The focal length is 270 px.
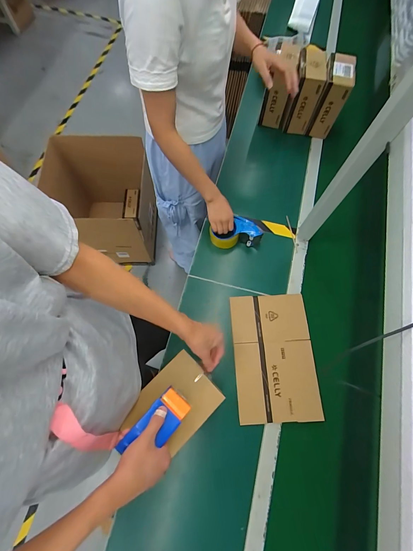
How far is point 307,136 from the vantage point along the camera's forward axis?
103.1cm

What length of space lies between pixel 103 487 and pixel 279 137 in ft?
3.894

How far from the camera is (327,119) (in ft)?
3.127

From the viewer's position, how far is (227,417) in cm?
71.0

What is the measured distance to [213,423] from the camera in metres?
0.711

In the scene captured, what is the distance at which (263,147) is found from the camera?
112.3 centimetres

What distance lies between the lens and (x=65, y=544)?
1.085ft

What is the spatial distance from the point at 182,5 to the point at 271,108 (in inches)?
23.63

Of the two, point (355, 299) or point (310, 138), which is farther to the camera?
point (310, 138)

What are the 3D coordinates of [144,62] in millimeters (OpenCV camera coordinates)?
(-118, -404, 505)

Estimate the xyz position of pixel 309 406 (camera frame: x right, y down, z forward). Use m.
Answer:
(0.265, 0.337, 0.684)

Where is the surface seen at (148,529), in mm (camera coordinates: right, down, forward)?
(-140, 613, 642)

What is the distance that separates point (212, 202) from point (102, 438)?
0.621 meters

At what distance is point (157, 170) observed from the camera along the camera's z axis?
893 mm

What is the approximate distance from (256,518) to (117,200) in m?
1.772

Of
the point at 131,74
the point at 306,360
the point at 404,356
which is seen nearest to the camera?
the point at 404,356

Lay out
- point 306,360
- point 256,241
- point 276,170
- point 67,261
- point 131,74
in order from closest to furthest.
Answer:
point 67,261 → point 131,74 → point 306,360 → point 256,241 → point 276,170

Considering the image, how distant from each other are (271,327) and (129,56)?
27.97 inches

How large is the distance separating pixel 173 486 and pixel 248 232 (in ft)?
2.349

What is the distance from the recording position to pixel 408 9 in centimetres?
48.5

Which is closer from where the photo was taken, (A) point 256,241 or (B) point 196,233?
(A) point 256,241

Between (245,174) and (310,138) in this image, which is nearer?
(310,138)

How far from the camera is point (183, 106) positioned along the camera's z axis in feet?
2.301
